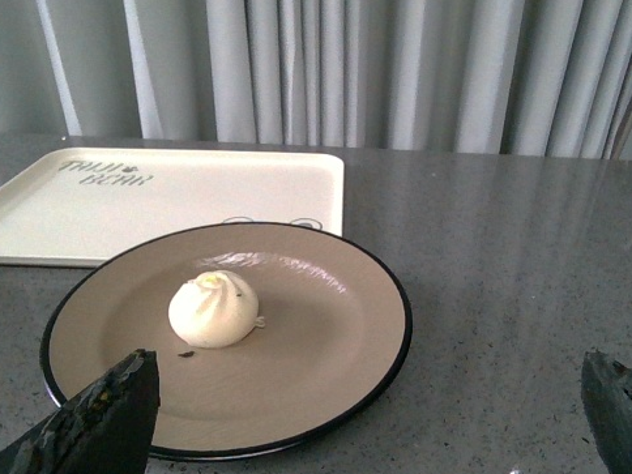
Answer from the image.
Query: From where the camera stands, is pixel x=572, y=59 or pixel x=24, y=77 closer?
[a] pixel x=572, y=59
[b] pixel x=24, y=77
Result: [a] pixel x=572, y=59
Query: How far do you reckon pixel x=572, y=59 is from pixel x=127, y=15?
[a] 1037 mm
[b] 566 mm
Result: [b] 566 mm
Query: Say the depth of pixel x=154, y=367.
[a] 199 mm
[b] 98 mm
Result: [b] 98 mm
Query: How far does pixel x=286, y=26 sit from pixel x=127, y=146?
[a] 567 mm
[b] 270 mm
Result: [b] 270 mm
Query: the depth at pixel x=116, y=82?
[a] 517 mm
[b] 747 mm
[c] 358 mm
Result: [b] 747 mm
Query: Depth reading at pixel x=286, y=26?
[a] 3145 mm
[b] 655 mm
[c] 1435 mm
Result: [b] 655 mm
